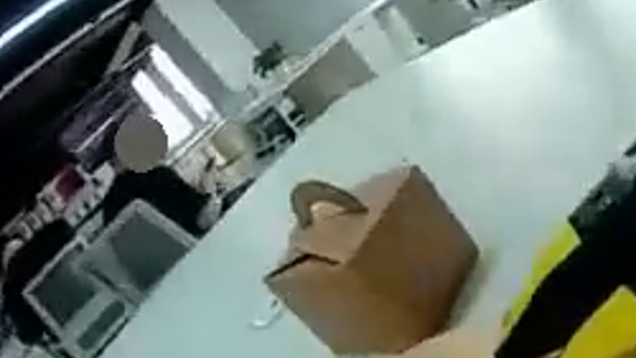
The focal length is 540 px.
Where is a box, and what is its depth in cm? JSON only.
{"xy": [375, 265], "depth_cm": 32.0}
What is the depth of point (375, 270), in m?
0.319
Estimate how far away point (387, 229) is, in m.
0.330
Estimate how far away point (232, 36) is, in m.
5.556
